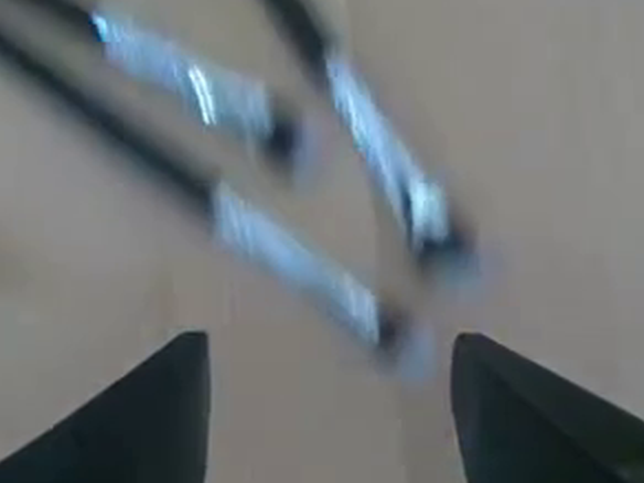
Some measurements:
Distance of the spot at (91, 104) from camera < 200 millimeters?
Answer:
yes
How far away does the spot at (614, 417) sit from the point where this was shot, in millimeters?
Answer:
approximately 82 millimeters
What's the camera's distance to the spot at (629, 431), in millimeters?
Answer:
approximately 79 millimeters
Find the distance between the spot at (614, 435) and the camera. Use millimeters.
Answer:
approximately 77 millimeters
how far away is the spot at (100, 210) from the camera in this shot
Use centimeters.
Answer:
approximately 15.8 centimeters
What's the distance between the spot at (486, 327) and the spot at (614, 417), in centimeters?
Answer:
approximately 7.6 centimeters
